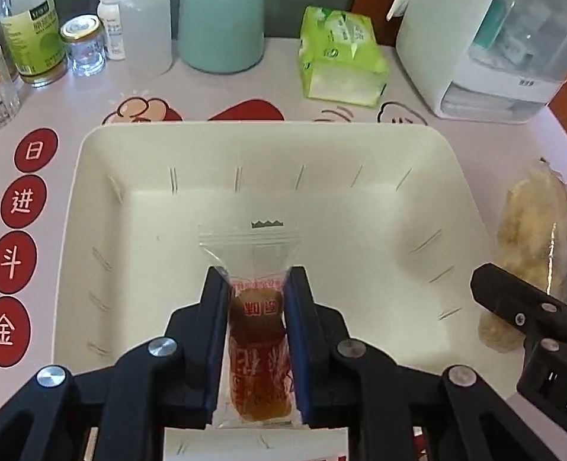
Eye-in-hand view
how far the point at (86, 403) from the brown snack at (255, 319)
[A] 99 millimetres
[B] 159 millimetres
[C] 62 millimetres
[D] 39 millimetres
[C] 62 millimetres
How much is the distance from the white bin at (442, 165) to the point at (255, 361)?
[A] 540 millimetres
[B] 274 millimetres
[B] 274 millimetres
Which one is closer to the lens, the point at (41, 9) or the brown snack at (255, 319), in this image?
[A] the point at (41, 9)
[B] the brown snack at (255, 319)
[B] the brown snack at (255, 319)
